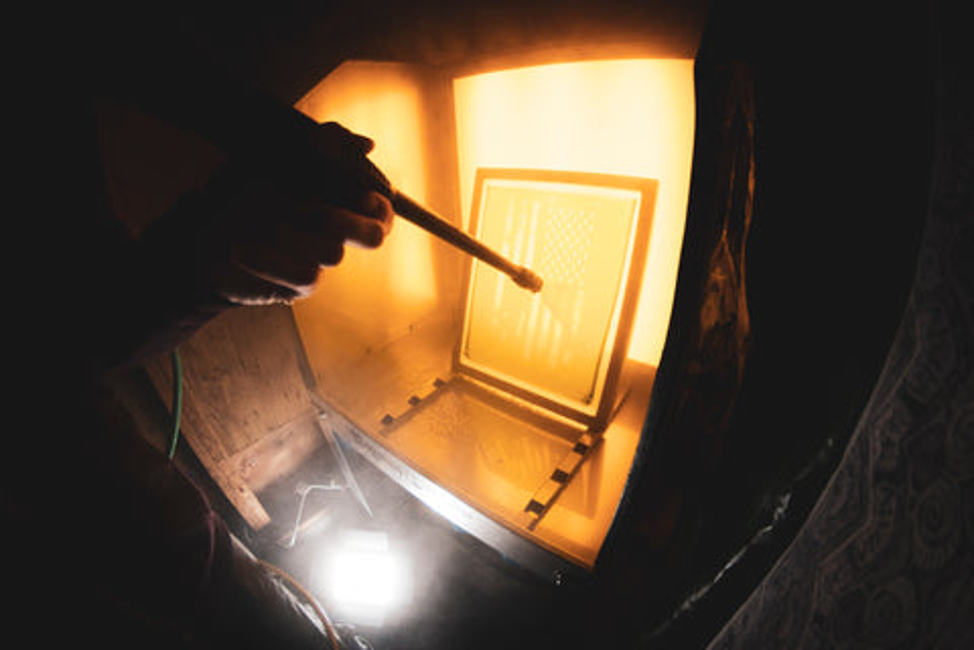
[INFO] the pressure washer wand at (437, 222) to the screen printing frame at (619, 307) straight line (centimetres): 51.9
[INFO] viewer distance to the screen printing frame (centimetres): 89.9
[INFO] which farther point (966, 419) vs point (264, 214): point (264, 214)
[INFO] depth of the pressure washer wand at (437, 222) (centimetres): 58.4
